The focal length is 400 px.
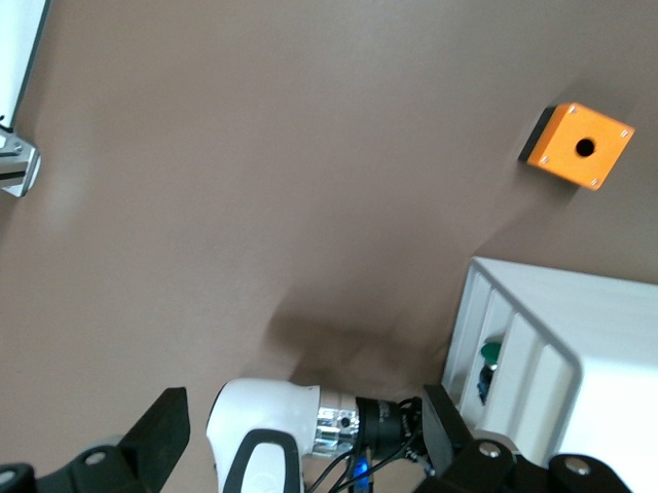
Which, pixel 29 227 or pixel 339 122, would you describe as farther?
pixel 29 227

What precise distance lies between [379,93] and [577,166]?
0.244m

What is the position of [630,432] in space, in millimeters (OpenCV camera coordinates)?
(220, 136, 291)

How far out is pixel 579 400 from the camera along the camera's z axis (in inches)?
11.14

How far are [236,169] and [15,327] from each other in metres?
0.456

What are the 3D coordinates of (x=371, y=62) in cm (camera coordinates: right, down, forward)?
(4.9, -22.8, 48.4)

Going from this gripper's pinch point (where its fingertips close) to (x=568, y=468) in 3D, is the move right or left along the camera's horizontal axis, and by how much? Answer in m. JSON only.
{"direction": "right", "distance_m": 0.067}

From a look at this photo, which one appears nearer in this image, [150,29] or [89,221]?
[150,29]

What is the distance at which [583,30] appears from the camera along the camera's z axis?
45.8cm

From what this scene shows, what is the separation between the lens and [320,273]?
1.874ft

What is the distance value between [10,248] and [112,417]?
32.1cm

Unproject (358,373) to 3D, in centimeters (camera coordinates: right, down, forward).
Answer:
(4.2, 19.4, 61.7)

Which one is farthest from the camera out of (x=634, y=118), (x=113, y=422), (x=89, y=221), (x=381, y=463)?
(x=113, y=422)

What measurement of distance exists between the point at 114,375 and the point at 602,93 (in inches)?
31.89

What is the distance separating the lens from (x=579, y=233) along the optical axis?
1.734 feet

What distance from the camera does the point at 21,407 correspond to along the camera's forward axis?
681 millimetres

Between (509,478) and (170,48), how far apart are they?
560 mm

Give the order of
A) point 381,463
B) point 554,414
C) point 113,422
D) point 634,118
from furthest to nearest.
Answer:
point 113,422 > point 634,118 > point 381,463 > point 554,414

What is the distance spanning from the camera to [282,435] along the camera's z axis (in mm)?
354

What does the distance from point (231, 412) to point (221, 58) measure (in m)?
0.414

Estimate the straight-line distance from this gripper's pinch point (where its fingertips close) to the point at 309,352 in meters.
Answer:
0.459

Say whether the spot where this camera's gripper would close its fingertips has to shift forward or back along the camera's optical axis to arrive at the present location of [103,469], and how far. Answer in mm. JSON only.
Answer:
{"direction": "back", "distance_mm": 65}

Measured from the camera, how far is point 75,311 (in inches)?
24.30

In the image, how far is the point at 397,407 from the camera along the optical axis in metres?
0.443

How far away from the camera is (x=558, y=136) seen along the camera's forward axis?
437 millimetres

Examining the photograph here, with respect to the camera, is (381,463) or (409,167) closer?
(381,463)

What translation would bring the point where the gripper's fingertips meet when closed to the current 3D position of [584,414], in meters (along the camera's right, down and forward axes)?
(0.195, 0.061, 0.122)
